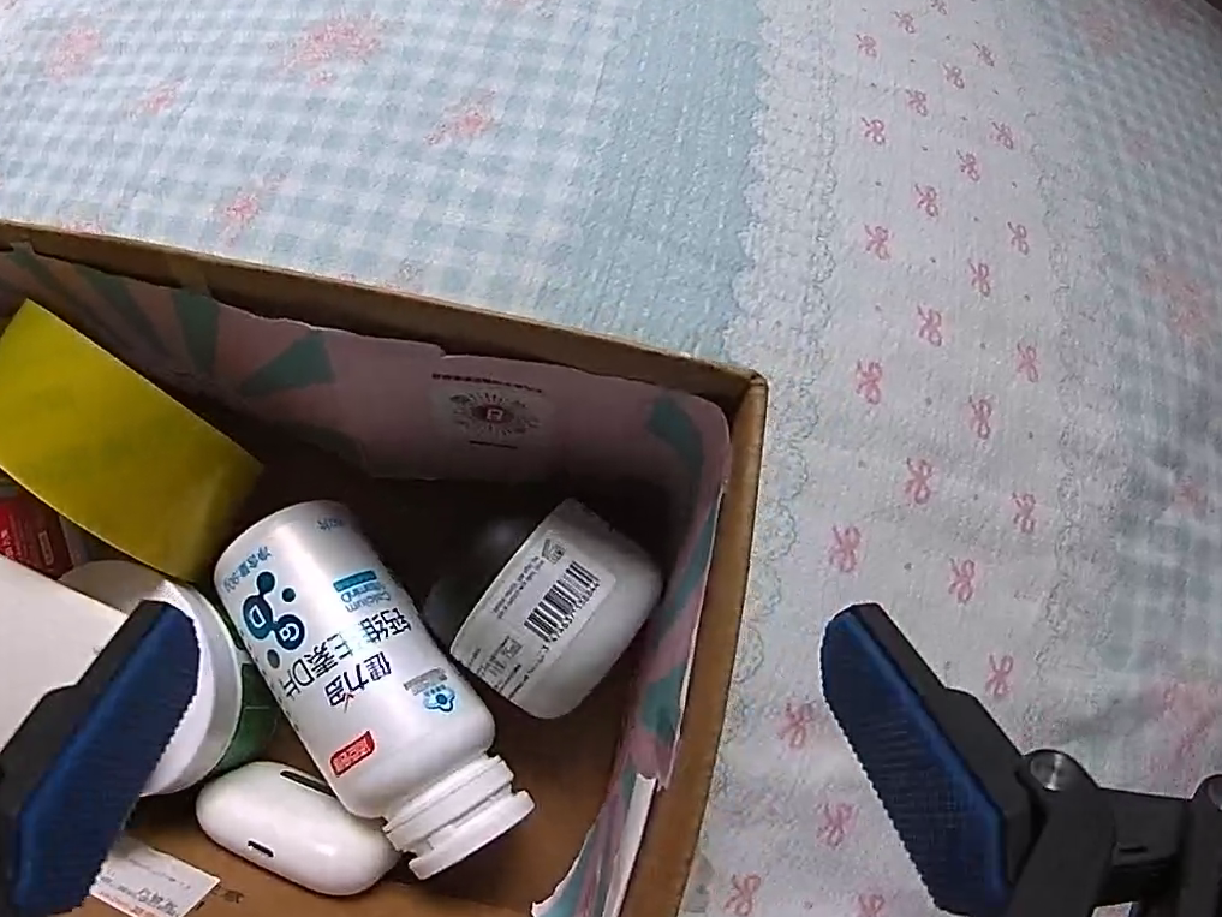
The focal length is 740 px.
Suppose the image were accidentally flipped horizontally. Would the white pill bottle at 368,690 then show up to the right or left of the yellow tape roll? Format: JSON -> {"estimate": "left"}
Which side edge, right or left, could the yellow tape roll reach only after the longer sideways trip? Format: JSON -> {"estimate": "right"}
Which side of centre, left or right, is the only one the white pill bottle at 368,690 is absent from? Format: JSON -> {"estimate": "right"}
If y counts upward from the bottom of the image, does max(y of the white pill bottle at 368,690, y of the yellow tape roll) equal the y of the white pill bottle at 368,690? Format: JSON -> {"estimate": "no"}
